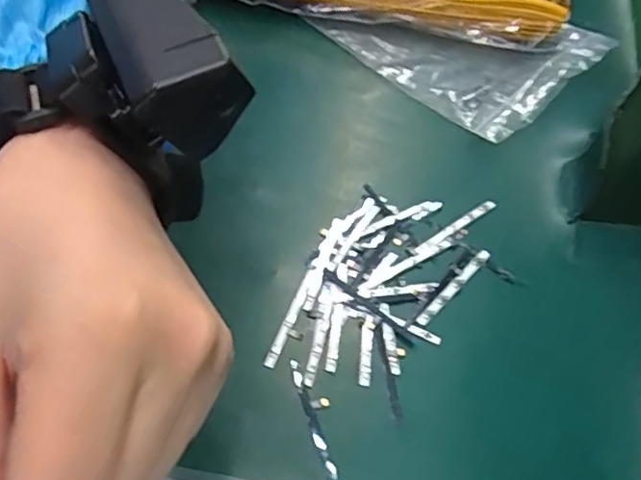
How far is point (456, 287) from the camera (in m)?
0.320
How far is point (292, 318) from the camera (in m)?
0.312
